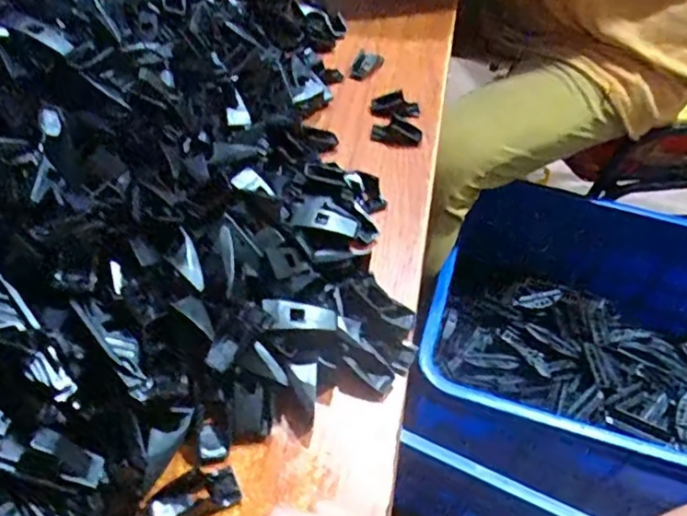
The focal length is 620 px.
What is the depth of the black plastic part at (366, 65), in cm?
57.6
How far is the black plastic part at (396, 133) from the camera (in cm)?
50.7
